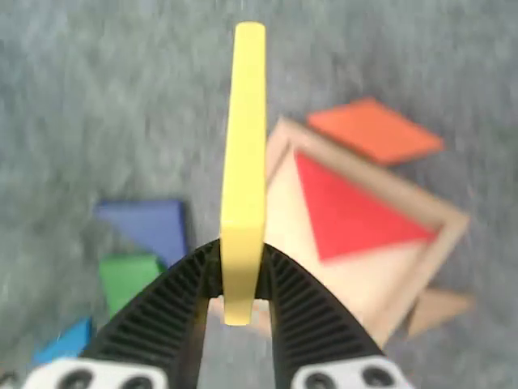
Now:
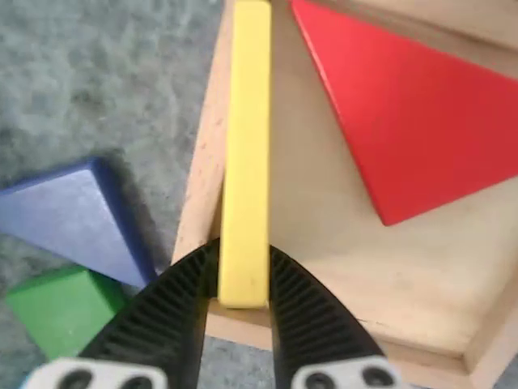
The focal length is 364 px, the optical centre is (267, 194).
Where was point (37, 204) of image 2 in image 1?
[145, 216]
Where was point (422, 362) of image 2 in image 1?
hidden
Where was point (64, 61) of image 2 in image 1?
[182, 148]
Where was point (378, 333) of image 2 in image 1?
hidden
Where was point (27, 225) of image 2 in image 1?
[134, 226]
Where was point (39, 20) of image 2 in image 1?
[176, 127]
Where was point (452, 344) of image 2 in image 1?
hidden
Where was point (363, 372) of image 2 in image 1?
on the gripper
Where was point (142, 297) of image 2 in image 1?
on the gripper
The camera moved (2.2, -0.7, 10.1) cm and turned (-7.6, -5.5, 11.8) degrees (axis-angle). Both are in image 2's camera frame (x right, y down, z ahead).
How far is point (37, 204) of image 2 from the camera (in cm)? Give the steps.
Same point in image 1: (145, 216)
Lens distortion: small
Without the rotation = (145, 216) rotated by (7.6, 5.5, -11.8) degrees = (185, 188)
Parallax in x = 185 - 37 = 148 px
Pixels from centre = 185 - 267 = -82 px
Depth = (focal length * move right - pixels from centre * move ahead) / parallax = (364 * 2.2 - (-82) * 10.1) / 148 = (800.8 - (-828.2)) / 148 = 1629 / 148 = 11.0 cm
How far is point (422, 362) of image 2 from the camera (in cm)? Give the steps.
Same point in image 1: hidden, so can't triangulate
Estimated depth ~ 13.4 cm
